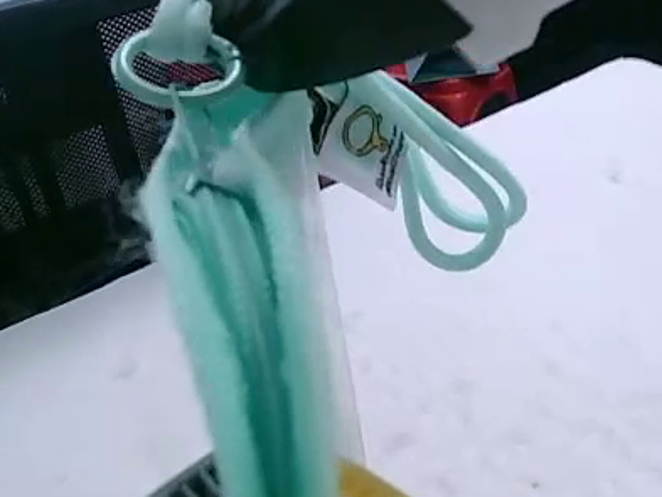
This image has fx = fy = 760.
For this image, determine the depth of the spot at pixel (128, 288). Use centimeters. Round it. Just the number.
53
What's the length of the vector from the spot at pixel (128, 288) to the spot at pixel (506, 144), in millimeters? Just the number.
329
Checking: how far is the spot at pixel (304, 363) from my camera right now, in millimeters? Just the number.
120
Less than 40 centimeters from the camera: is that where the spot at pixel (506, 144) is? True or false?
false
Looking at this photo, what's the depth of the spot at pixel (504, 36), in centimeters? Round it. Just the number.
13
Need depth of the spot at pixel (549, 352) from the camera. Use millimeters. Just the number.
406
